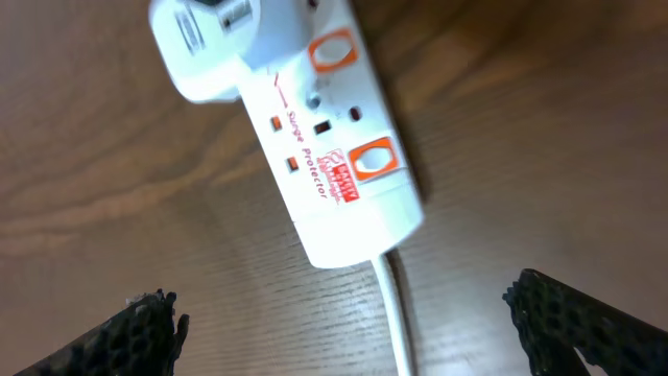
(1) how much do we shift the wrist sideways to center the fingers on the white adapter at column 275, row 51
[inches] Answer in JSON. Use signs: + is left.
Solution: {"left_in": 0.9}
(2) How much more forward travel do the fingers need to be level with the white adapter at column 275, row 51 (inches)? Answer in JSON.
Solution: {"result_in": 3.0}
